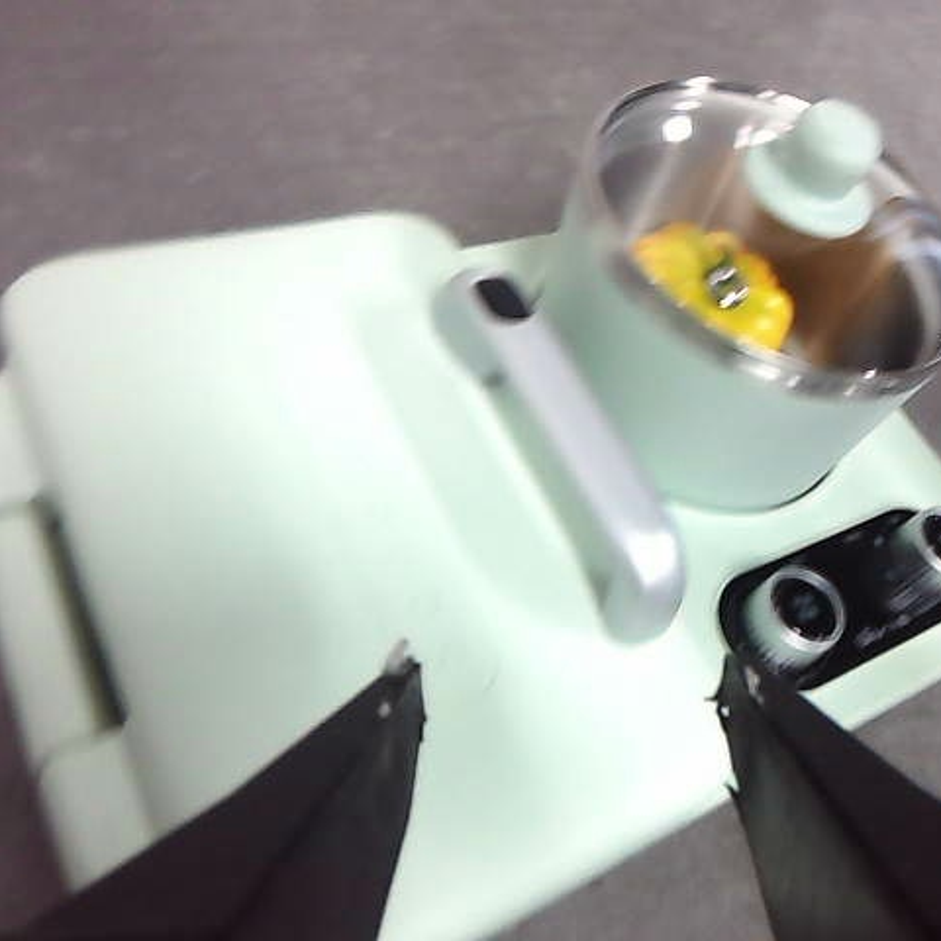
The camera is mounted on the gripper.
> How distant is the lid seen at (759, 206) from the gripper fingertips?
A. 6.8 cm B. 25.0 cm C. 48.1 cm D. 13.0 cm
B
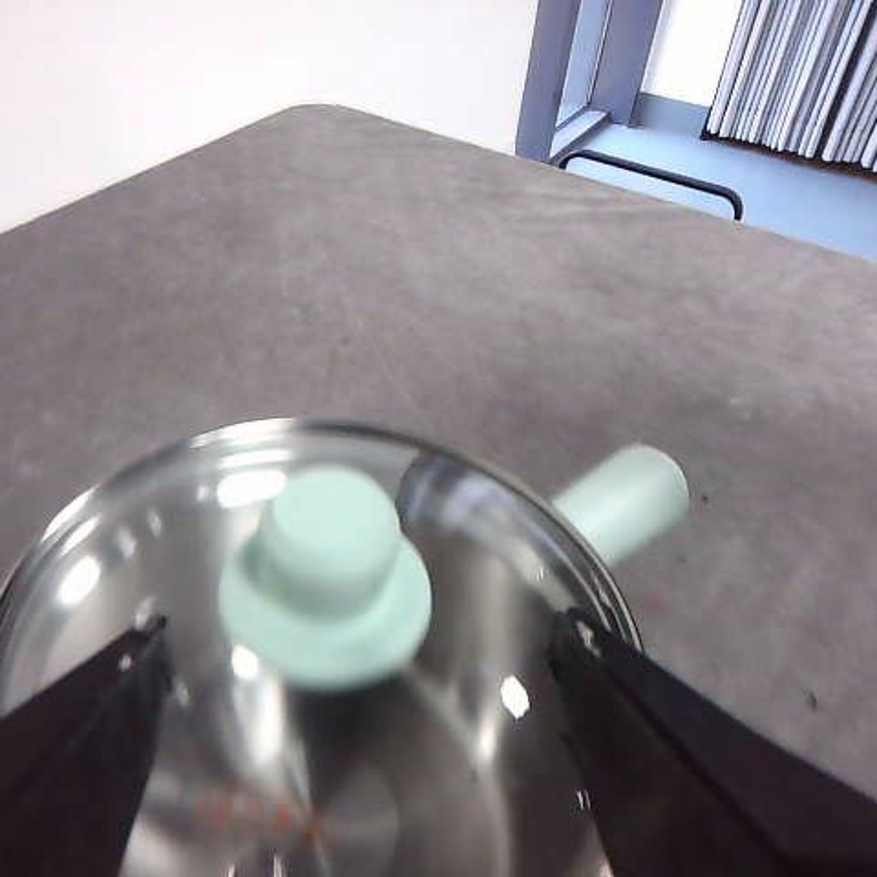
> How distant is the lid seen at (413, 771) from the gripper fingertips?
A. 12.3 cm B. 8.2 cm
A
